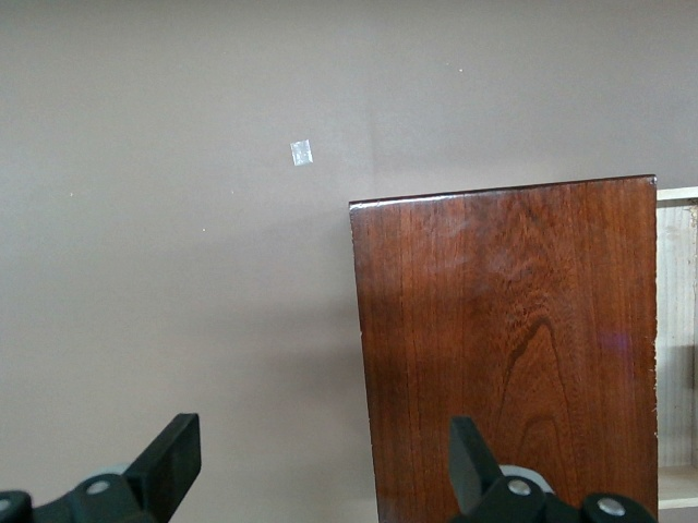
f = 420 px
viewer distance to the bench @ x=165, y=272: 57.5cm
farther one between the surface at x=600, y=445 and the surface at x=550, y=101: the surface at x=550, y=101
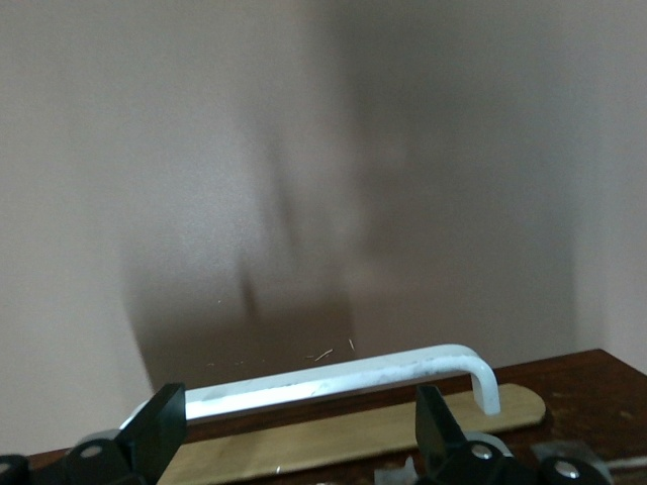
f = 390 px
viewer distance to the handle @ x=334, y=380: 16.7cm
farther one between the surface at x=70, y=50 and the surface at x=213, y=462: the surface at x=70, y=50
